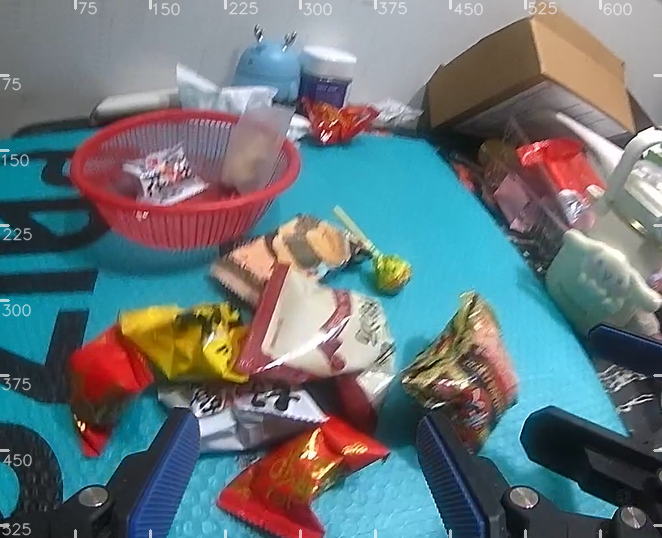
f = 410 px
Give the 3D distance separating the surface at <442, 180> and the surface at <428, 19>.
Approximately 28.2 centimeters
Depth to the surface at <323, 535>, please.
Approximately 14.6 centimeters
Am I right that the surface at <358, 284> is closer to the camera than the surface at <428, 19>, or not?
Yes
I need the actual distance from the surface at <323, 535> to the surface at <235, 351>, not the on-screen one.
Approximately 9.1 centimeters
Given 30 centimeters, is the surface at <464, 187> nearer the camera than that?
No
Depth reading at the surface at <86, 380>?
Approximately 15.7 centimeters
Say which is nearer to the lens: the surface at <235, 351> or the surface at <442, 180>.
The surface at <235, 351>
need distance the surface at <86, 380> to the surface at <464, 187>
Approximately 42.4 centimeters
